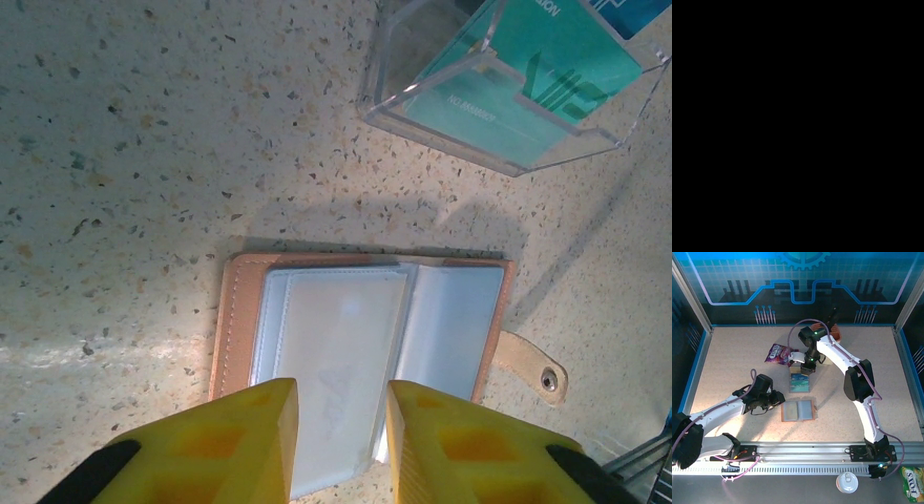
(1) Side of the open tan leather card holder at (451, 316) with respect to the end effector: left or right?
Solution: Right.
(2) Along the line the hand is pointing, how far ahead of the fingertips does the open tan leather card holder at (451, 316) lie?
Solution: 89 millimetres.
